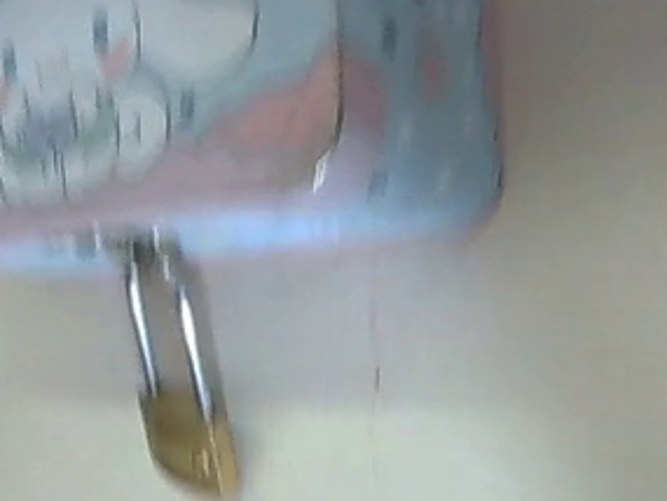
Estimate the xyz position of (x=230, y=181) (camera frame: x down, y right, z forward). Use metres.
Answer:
(-0.014, -0.020, 0.183)

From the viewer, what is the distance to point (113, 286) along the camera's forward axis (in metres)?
0.310

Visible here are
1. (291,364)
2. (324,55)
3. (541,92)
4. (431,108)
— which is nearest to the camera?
(324,55)

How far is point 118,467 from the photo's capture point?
0.301 m

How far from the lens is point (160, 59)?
0.198m

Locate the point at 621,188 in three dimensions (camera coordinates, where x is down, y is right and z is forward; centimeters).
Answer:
(-1.4, 6.7, 21.1)

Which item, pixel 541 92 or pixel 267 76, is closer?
pixel 267 76

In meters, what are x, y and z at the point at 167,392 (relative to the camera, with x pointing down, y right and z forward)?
(0.041, -0.048, 0.267)

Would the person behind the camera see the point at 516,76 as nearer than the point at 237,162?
No

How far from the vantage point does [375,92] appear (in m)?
0.178

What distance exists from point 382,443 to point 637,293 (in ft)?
0.256

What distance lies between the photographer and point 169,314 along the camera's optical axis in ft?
0.951

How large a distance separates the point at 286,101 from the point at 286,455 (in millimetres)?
122

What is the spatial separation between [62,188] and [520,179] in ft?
0.361

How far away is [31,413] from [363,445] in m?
0.143

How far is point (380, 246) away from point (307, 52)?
0.086 meters

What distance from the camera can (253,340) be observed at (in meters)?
0.272

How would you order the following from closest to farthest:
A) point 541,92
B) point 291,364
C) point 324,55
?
point 324,55
point 541,92
point 291,364

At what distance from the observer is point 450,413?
0.232 meters

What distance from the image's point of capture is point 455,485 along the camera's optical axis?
0.751 ft

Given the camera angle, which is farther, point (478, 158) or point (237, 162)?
point (478, 158)

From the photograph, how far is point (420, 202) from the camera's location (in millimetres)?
206

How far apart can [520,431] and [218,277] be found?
0.351ft
